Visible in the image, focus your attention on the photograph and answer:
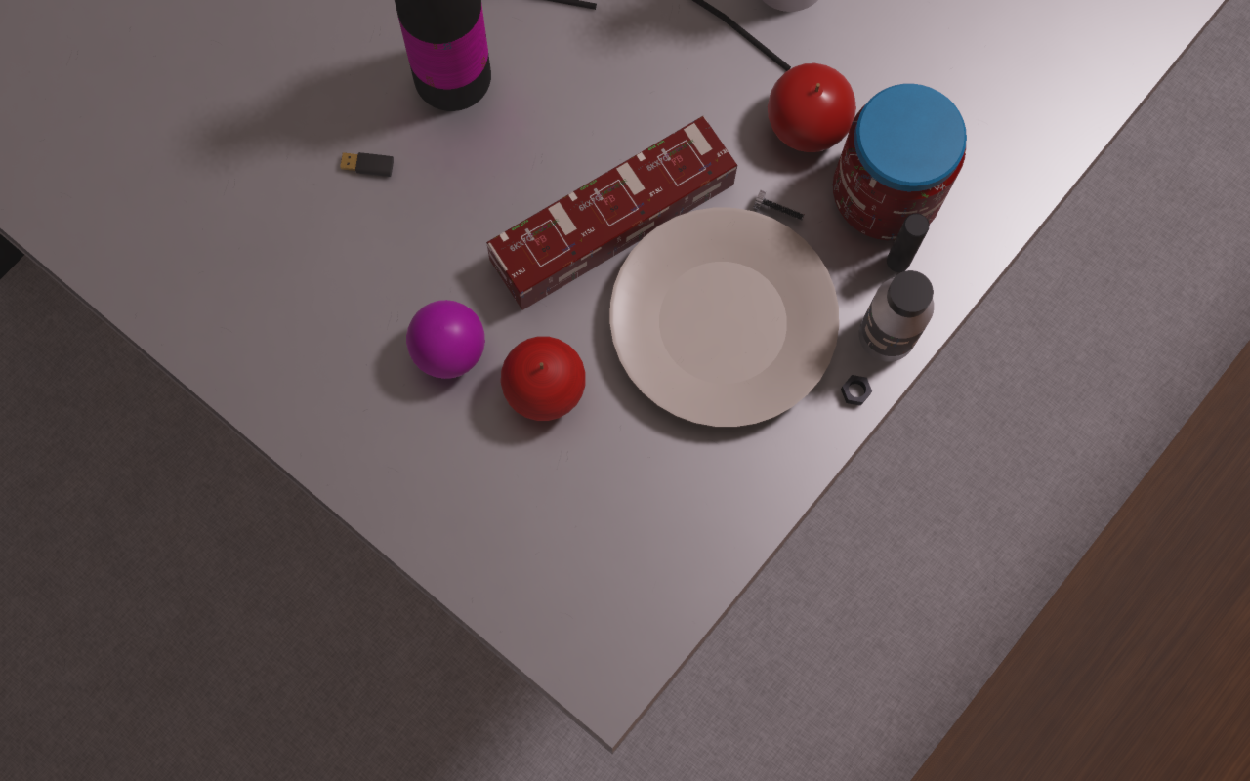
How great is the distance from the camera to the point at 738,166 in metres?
1.32

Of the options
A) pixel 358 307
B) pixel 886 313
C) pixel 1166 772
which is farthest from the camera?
pixel 358 307

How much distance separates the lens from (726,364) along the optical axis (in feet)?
4.19

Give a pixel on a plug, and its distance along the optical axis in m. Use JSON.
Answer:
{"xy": [367, 163], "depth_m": 1.308}

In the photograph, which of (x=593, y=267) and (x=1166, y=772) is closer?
(x=1166, y=772)

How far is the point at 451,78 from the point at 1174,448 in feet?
3.97

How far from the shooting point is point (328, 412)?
1.27 meters

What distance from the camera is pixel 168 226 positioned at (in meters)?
1.30

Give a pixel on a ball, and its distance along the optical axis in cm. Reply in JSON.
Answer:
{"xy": [445, 339], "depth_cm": 122.4}

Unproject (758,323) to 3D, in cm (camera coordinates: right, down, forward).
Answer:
(9.9, -5.0, 128.4)

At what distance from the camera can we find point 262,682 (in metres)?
2.11

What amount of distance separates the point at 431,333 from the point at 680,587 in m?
0.25

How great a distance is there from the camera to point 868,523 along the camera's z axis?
2.17 metres

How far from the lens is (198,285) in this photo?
1290mm

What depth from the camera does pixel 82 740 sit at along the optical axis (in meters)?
2.09

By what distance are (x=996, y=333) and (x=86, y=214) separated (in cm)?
128.8

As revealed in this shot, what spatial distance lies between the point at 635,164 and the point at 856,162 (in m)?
0.17

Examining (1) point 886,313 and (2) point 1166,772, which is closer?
(2) point 1166,772

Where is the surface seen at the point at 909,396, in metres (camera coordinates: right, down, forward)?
(0.364, 0.008, 2.214)
